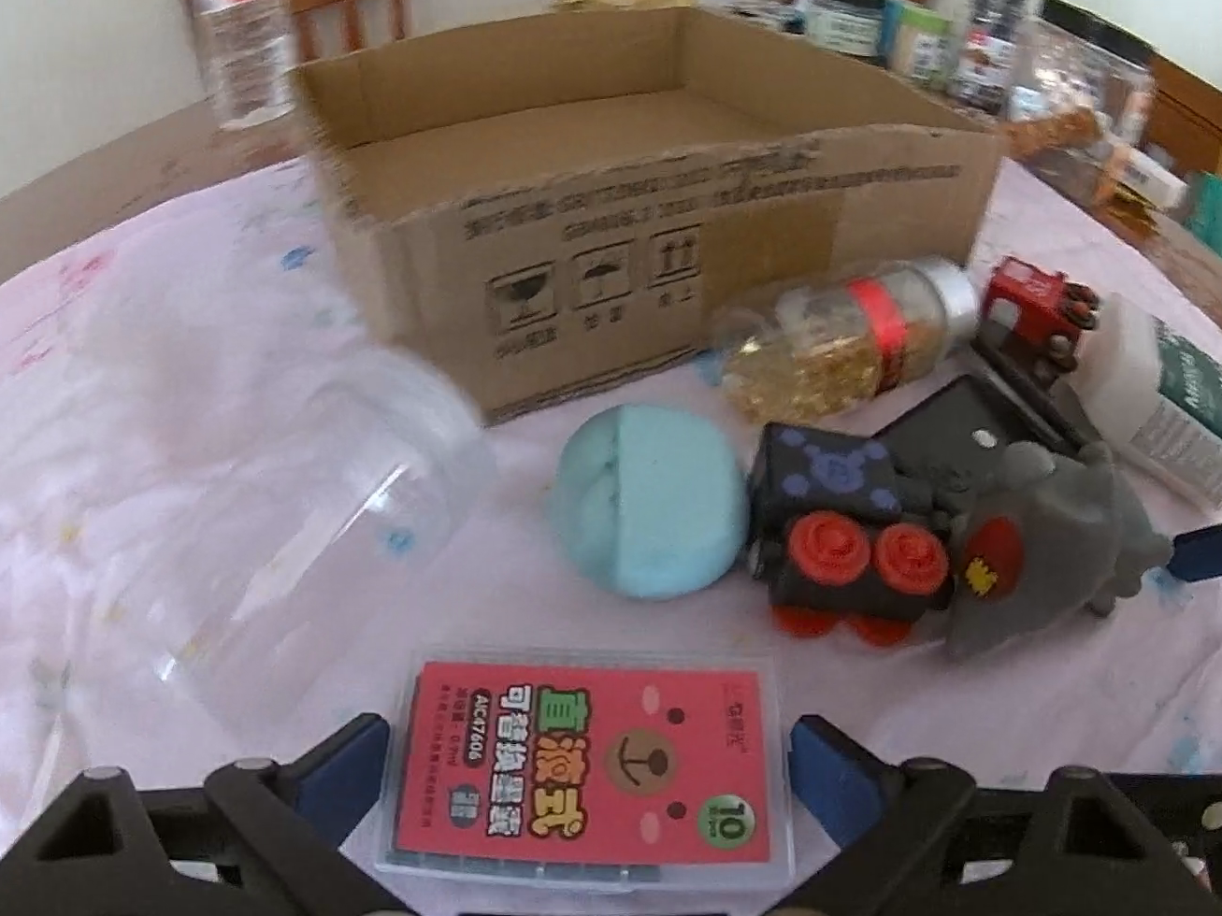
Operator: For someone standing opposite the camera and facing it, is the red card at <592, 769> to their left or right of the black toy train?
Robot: Right
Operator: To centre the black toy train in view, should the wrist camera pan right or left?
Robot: Right
